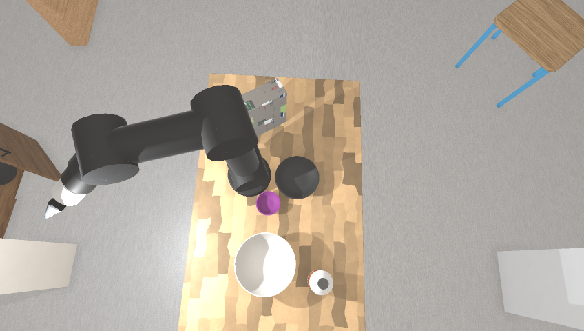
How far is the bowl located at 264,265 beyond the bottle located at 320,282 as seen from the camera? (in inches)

From the viewpoint, the bowl located at 264,265 is farther than the bottle located at 320,282 by approximately 5.6 inches.

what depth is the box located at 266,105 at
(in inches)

The camera is separated from the box located at 266,105 by 38.8 inches.

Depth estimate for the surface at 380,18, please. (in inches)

The surface at 380,18 sits 93.2 inches from the camera.

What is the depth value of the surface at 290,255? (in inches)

From the lens, the surface at 290,255 is about 40.0 inches away.

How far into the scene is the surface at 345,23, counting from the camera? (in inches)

In camera coordinates, the surface at 345,23 has a depth of 92.4 inches.

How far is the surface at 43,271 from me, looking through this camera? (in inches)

The surface at 43,271 sits 63.3 inches from the camera.

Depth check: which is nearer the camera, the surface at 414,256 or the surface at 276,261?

Of the surface at 414,256 and the surface at 276,261, the camera is closer to the surface at 276,261.

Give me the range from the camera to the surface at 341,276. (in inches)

The depth of the surface at 341,276 is 41.1 inches.

